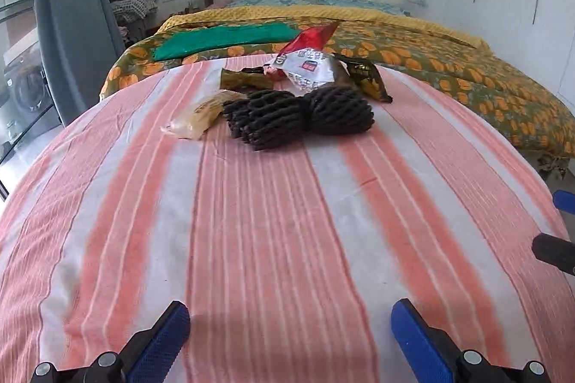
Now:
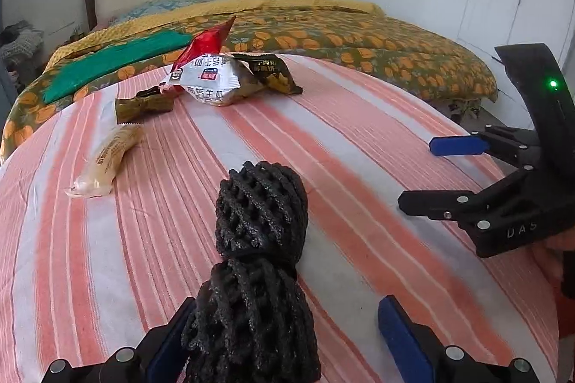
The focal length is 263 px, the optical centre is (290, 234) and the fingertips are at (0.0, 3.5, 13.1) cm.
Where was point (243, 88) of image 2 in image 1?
[337, 85]
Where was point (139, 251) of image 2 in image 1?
[210, 186]
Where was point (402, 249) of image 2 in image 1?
[439, 247]
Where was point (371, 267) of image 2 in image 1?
[404, 253]
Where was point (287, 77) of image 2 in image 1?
[379, 84]
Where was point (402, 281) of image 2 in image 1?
[430, 273]
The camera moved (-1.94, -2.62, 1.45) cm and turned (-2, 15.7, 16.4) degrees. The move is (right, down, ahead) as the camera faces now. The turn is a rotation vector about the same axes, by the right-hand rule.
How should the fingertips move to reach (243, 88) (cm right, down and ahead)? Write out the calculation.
Match in image 1: (337, 85)
Lens distortion: too large to triangulate
Depth by eye: about 24.4 cm
Right of the camera: about -5.0 cm
Down from the camera: about -15.5 cm
From the fingertips = (right, down, depth) - fingertips = (-5.0, -15.5, 24.4) - (0.0, 3.5, 13.1) = (-5.0, -19.0, 11.3) cm
Between the fingers? no
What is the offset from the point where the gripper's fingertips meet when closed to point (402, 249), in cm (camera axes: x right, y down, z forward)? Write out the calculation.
Match in image 1: (439, 247)
Lens distortion: too large to triangulate
Depth by eye: about 14.9 cm
Right of the camera: about 6.8 cm
Down from the camera: about 0.9 cm
From the fingertips = (right, down, depth) - fingertips = (6.8, 0.9, 14.9) - (0.0, 3.5, 13.1) = (6.8, -2.6, 1.8) cm
Between the fingers? no
